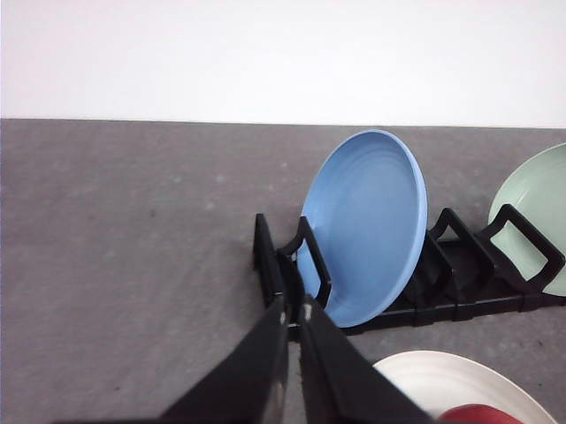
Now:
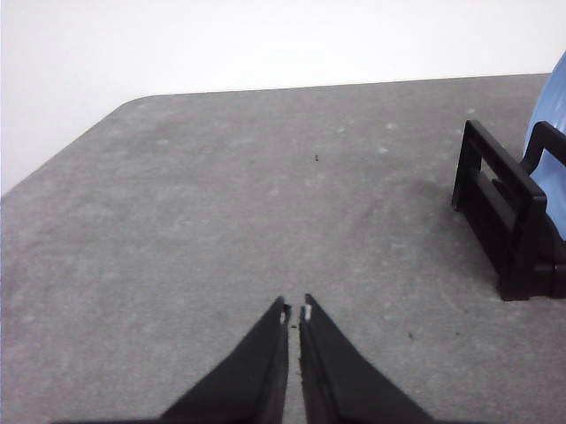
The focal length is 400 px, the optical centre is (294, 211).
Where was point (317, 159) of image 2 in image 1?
[152, 215]
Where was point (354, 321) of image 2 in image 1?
[164, 377]
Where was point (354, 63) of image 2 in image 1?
[194, 104]
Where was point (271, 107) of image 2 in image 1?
[114, 146]
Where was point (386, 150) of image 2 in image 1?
[212, 206]
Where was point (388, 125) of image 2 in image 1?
[218, 177]
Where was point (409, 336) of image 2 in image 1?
hidden
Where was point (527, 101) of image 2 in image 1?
[327, 156]
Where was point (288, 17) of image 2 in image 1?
[129, 60]
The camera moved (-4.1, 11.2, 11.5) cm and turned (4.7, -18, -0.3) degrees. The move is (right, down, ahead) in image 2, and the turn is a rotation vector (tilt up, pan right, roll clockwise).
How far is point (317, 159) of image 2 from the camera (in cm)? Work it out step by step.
In image 1: (152, 215)
Lens distortion: small
With the camera's turn undone = (152, 215) rotated by (-4.7, 18, 0.3) degrees = (283, 247)
Disparity in y = 247 − 159 = 88 px
Pixels from centre = 247 − 211 = 36 px
Depth = (focal length × move down − pixels from centre × move ahead) ÷ disparity = (400 × 11.2 − 36 × 11.5) ÷ 88 = (4480 − 414) ÷ 88 = 4066 ÷ 88 = 46.2 cm
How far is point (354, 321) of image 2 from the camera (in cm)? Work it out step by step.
In image 1: (164, 377)
Lens distortion: small
With the camera's turn undone = (164, 377) rotated by (-4.7, 18, 0.3) degrees = (291, 407)
Disparity in y = 407 − 321 = 86 px
Pixels from centre = 407 − 211 = 196 px
Depth = (focal length × move down − pixels from centre × move ahead) ÷ disparity = (400 × 11.2 − 196 × 11.5) ÷ 86 = (4480 − 2254) ÷ 86 = 2226 ÷ 86 = 25.9 cm
